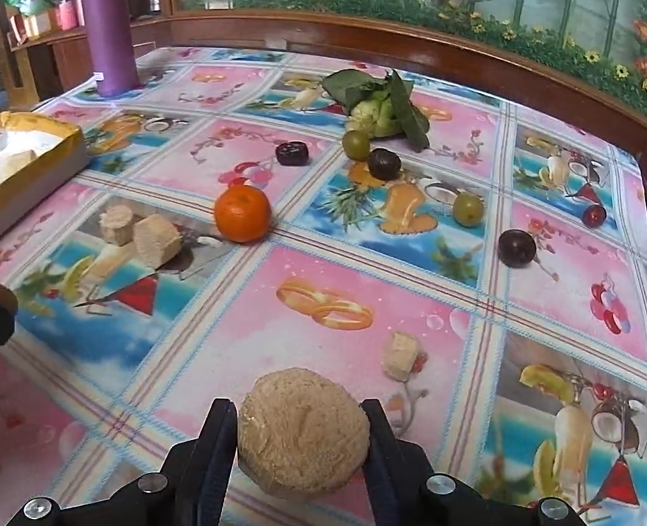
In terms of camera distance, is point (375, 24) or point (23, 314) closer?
point (23, 314)

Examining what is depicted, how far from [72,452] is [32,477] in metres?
0.026

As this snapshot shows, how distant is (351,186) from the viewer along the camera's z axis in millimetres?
295

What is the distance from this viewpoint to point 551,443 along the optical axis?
0.512 ft

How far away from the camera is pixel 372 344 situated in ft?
0.632

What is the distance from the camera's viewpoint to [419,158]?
13.39 inches

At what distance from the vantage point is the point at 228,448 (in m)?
0.095

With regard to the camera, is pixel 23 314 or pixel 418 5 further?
pixel 418 5

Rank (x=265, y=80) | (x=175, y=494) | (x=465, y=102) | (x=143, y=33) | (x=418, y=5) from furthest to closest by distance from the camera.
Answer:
(x=143, y=33) > (x=418, y=5) > (x=265, y=80) > (x=465, y=102) > (x=175, y=494)

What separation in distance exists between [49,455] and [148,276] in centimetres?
11.7

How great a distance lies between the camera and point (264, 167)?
306mm

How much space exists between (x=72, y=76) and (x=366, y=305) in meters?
1.811

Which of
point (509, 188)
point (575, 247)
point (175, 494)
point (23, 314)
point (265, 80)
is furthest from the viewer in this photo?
point (265, 80)

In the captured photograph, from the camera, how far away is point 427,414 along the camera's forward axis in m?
0.166

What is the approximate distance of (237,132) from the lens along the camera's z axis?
1.157 ft

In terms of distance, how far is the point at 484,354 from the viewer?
0.632 feet

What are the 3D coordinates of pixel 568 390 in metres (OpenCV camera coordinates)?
(0.138, 0.065, 0.178)

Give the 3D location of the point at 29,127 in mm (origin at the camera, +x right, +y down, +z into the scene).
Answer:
(-309, -159, 317)

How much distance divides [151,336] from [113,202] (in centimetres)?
13.7

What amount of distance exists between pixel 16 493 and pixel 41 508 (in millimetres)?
113

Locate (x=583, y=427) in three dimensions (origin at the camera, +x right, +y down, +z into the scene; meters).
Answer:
(0.141, 0.082, 0.162)

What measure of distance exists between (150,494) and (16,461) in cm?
13.0

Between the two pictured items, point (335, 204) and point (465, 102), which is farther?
point (465, 102)
